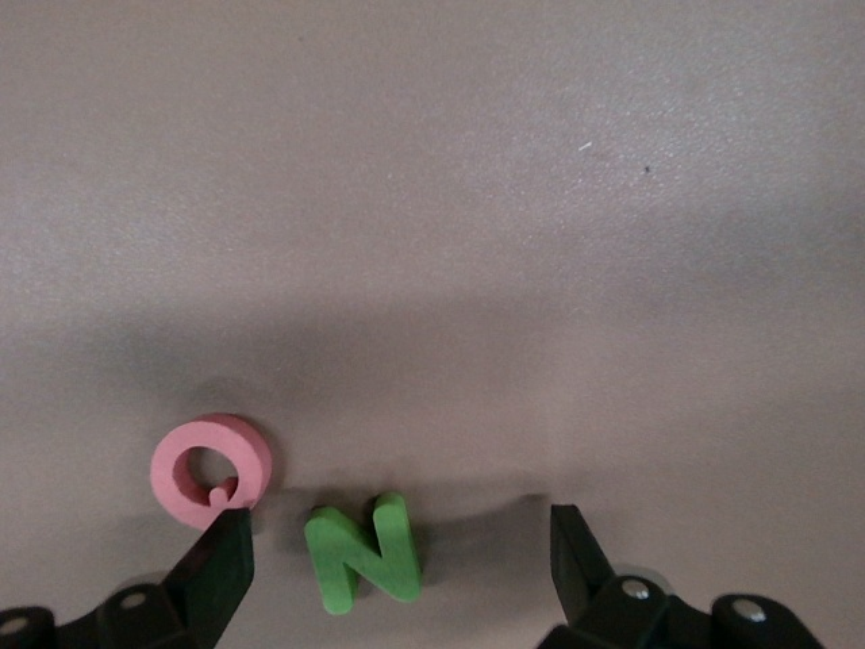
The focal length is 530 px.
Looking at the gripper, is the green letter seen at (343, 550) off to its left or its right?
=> Left
